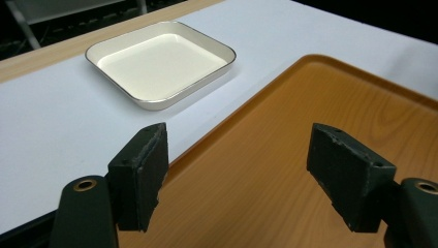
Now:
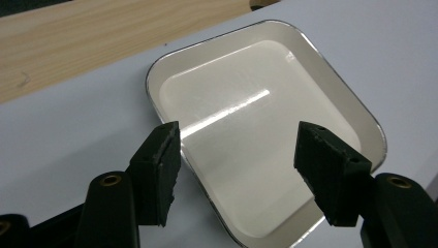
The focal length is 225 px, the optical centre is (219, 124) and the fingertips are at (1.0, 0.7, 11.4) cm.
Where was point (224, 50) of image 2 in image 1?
[137, 40]
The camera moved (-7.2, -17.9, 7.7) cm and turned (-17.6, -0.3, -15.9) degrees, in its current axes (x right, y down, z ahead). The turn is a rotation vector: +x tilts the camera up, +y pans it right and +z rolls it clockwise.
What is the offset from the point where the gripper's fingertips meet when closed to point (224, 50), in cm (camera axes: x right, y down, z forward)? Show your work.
In image 1: (137, 40)
Lens distortion: small
With the camera's turn undone = (137, 40) rotated by (17.6, 0.3, 15.9) degrees = (164, -76)
Parallax in y = -76 - 50 = -126 px
Pixels from centre = -76 - 124 = -200 px
Depth = (focal length · move down - pixels from centre · move ahead) / parallax = (225 · (-17.9) - (-200) · 7.7) / (-126) = (-4027.5 - (-1540)) / (-126) = -2487.5 / (-126) = 19.7 cm
Right of the camera = (x - centre x) · depth / focal length = (224 - 219) · 19.7 / 225 = 0.4 cm
Down from the camera = (y - centre y) · depth / focal length = (50 - 124) · 19.7 / 225 = -6.5 cm
From the fingertips = (right, down, depth) - fingertips = (0.4, -6.5, 19.7) - (1.0, 0.7, 11.4) = (-0.6, -7.2, 8.3) cm
Between the fingers? no
